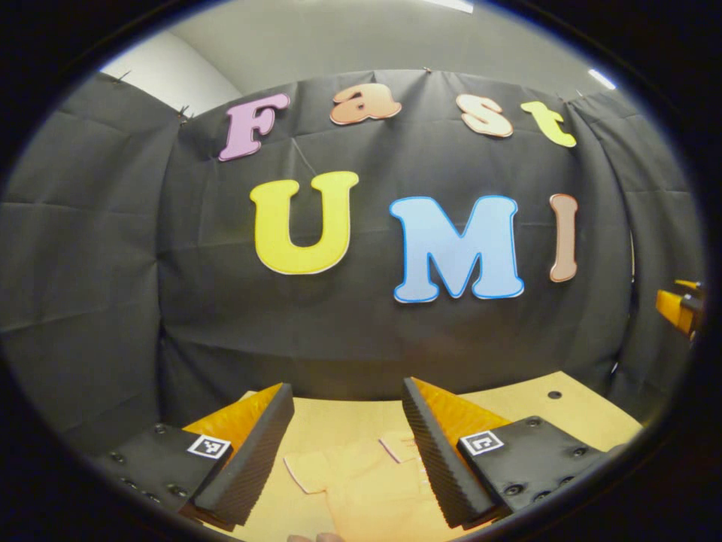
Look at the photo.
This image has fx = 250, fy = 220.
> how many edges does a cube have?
12 edges
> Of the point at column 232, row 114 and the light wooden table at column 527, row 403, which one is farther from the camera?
the point at column 232, row 114
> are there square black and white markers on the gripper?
yes, there's one on each side of the gripper.
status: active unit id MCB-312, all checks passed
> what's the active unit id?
it's MCB-312
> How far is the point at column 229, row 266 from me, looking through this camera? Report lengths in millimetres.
783 mm
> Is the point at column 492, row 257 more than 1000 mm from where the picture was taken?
no
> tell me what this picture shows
a fisheye view of two gripper fingers over a light wooden table, with colourful letters spelling "fast umi" on a dark cloth backdrop behind it.
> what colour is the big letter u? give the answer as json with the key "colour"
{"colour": "yellow"}
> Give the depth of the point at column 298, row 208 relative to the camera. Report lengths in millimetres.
793 mm
